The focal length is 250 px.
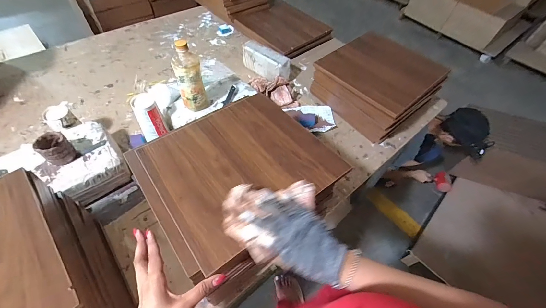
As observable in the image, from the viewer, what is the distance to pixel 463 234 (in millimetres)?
1395

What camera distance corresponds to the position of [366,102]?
2.572 feet

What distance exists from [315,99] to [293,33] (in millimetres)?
406

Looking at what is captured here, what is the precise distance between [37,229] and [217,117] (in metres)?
0.378

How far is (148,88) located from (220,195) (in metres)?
0.670

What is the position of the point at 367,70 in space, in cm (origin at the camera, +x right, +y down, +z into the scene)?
(31.2, -27.3, 81.7)

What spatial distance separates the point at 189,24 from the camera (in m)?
1.261

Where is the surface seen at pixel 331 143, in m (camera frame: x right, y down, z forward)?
(0.200, -0.036, 0.857)

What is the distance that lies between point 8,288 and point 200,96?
1.816 feet

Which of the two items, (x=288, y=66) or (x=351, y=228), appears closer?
(x=288, y=66)

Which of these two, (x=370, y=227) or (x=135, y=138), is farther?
(x=370, y=227)

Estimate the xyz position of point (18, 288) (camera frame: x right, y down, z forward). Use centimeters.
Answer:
(-34.7, 18.3, 33.9)

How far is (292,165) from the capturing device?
1.663ft

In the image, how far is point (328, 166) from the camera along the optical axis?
50.3 centimetres

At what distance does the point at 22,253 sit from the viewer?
14.56 inches

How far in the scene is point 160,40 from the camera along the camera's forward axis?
1160 mm

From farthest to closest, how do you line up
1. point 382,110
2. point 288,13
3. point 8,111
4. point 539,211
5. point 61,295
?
point 539,211
point 288,13
point 8,111
point 382,110
point 61,295

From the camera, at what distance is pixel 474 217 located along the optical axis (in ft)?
4.598

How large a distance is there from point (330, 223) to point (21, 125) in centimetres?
138.6

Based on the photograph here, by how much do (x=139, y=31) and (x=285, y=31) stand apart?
692 millimetres

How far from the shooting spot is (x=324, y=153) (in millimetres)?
525

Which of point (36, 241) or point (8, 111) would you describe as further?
point (8, 111)

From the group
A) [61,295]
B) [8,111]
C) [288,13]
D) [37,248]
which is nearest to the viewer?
[61,295]
